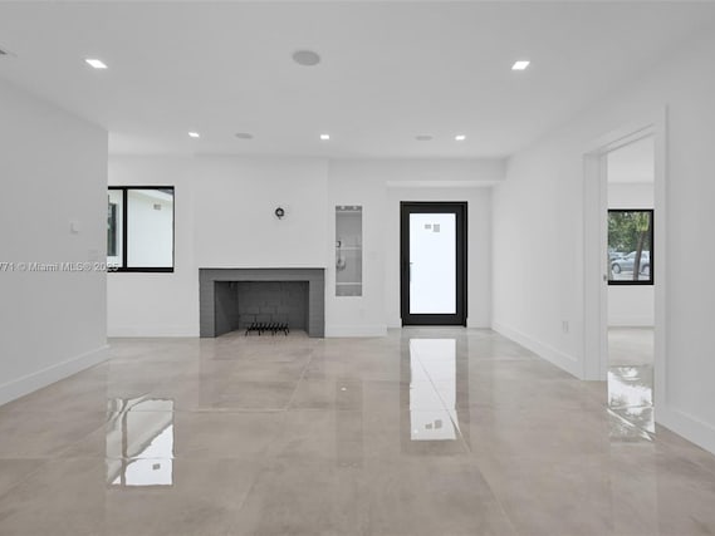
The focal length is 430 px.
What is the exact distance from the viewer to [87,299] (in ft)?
14.7

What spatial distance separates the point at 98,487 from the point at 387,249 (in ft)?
17.4

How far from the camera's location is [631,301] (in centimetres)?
751

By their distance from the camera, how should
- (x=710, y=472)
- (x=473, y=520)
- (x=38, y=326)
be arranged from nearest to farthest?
(x=473, y=520), (x=710, y=472), (x=38, y=326)

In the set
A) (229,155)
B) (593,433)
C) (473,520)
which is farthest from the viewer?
(229,155)

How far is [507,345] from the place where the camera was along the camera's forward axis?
5585 millimetres

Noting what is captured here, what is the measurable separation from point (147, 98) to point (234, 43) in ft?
4.82

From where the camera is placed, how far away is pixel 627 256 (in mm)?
7700

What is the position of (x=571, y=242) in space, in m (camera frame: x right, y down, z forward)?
(2.12, -0.25, 4.22)

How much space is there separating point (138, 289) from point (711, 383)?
6.54 m

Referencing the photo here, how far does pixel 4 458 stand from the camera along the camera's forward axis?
2427 mm

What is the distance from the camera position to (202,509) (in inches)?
75.4

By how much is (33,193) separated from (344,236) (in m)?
3.77

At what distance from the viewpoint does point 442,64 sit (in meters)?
3.14

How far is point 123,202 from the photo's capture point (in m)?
6.31

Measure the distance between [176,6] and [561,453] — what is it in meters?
3.40

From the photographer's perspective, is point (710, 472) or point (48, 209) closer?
point (710, 472)

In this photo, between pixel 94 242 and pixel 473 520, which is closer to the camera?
pixel 473 520

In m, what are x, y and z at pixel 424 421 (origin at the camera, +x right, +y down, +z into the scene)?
(0.46, 1.07, 2.96)

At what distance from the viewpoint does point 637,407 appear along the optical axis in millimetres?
3289

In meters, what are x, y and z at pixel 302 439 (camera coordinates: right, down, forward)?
(-0.34, 1.07, 2.65)

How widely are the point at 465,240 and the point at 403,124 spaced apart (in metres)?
3.07
